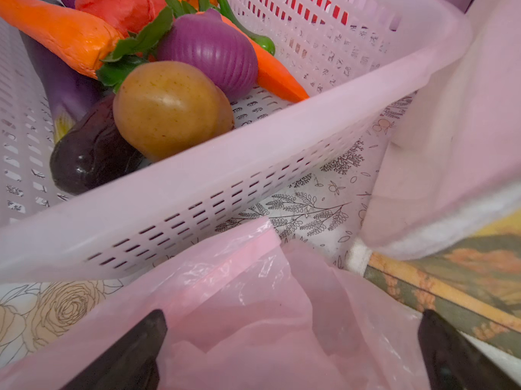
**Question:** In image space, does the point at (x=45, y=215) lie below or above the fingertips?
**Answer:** Above

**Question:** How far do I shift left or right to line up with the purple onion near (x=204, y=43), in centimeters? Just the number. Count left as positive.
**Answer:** 5.9

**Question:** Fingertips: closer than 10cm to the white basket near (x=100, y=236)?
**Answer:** Yes

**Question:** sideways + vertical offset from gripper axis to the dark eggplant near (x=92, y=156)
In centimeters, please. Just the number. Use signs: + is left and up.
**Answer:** (11.3, 3.2)

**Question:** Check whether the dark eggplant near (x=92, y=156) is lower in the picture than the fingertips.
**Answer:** No

